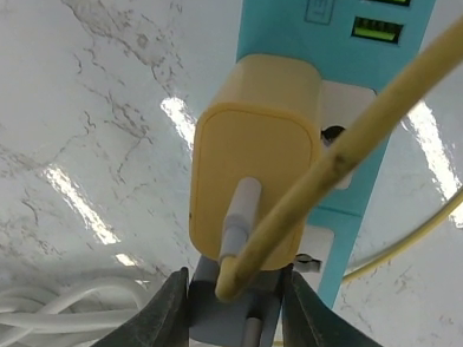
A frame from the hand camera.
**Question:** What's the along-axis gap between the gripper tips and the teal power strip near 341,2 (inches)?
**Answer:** 1.5 in.

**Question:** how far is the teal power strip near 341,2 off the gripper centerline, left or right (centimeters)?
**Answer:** Right by 2.7 cm.

